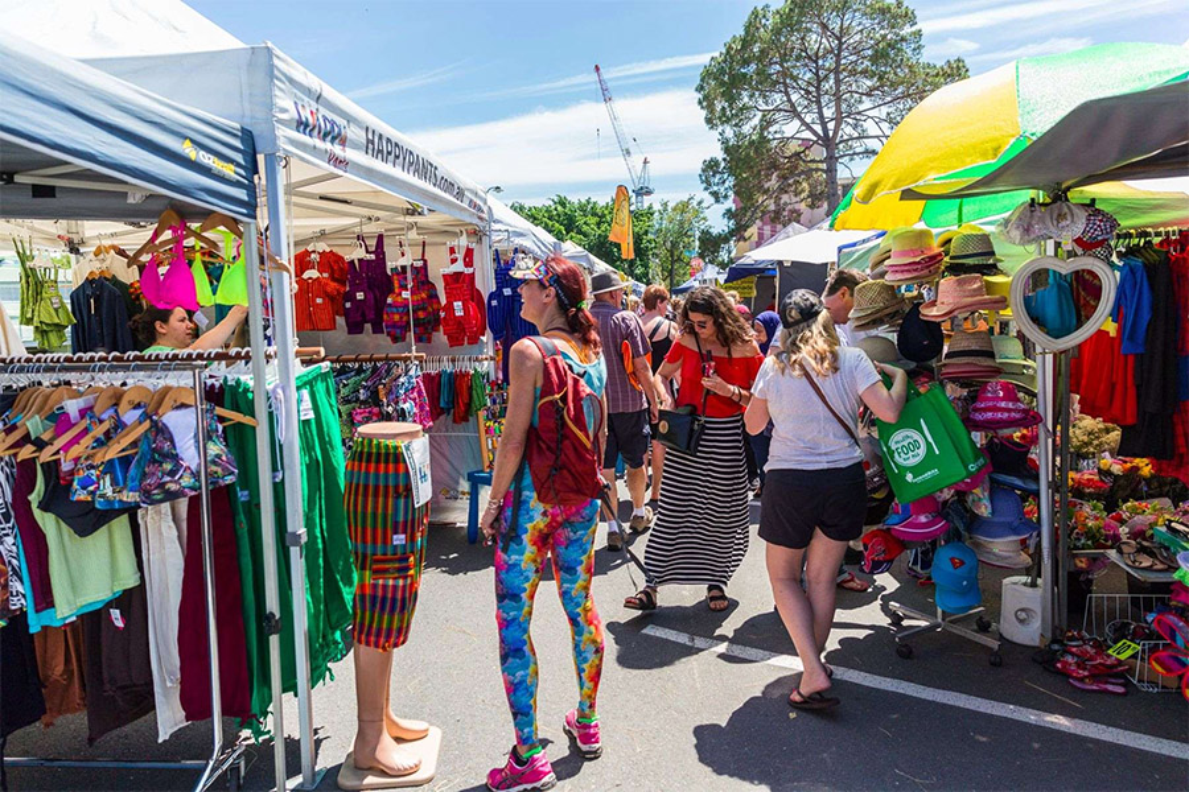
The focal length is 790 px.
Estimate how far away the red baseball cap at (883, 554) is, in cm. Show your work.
Edge pixels: (880, 527), (880, 574)
Real size ≈ 23.6 cm
Size in pixels = 574 - 527 = 47 px
Distance = focal length · real size / size in pixels = 790 · 23.6 / 47 = 396.7 cm
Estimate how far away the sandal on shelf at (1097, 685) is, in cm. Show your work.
Edge pixels: (1068, 681), (1127, 688)
Real size ≈ 26.1 cm
Size in pixels = √((1127 - 1068)² + (688 - 681)²) = 59 px
Distance = focal length · real size / size in pixels = 790 · 26.1 / 59 = 349.5 cm
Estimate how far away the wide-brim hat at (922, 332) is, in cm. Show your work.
Edge pixels: (918, 303), (918, 364)
Real size ≈ 30.3 cm
Size in pixels = 364 - 303 = 61 px
Distance = focal length · real size / size in pixels = 790 · 30.3 / 61 = 392.4 cm
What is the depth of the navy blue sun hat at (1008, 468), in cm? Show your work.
Edge pixels: (1011, 439), (1011, 488)
Real size ≈ 24.2 cm
Size in pixels = 488 - 439 = 49 px
Distance = focal length · real size / size in pixels = 790 · 24.2 / 49 = 390.2 cm
